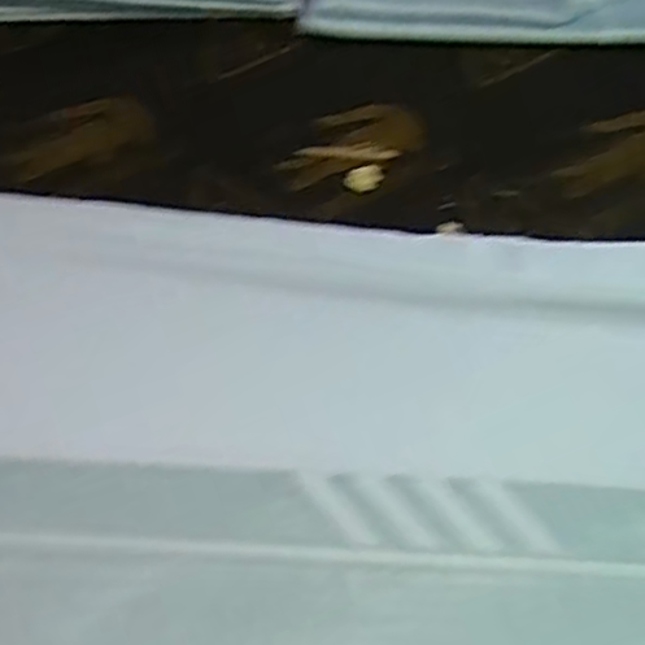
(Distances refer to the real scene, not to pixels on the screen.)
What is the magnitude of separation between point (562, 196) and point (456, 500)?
0.237 meters

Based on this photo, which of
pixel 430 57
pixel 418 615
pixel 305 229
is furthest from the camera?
pixel 430 57

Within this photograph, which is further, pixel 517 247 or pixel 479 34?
pixel 479 34

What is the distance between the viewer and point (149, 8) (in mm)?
639

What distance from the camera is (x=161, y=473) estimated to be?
51.3 cm

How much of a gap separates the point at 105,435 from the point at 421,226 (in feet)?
0.898

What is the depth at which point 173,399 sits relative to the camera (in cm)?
60.6

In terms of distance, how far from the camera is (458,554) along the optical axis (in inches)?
20.52

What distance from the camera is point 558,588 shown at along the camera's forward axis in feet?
1.698

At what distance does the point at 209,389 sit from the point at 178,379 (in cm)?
2.4

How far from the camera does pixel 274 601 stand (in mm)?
489

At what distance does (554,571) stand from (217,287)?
29.7 cm

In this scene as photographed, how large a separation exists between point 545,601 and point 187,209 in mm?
356

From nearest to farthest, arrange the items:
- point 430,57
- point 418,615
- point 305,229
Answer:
1. point 418,615
2. point 305,229
3. point 430,57

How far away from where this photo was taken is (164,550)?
0.490m

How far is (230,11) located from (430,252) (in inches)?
9.48

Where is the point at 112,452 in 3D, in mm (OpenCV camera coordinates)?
(-157, 97, 598)

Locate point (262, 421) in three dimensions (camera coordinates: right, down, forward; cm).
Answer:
(-4.5, 7.4, 60.7)

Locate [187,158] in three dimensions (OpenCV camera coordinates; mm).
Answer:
(-99, -117, 610)

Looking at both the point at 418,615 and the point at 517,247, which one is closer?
the point at 418,615

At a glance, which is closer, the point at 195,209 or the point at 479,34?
the point at 195,209

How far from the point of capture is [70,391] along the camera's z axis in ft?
1.937

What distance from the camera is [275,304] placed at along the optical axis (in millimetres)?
600
